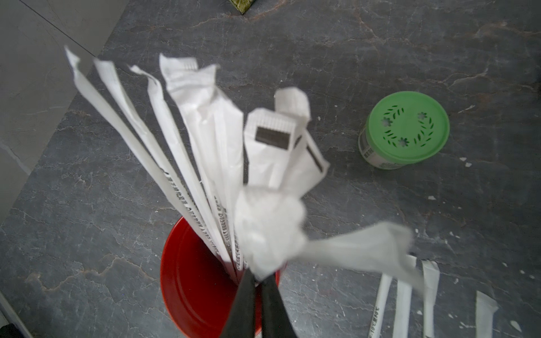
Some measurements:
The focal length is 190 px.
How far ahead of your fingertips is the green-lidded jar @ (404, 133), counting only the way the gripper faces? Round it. 12 centimeters
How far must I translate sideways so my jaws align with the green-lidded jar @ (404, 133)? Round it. 14 centimeters right
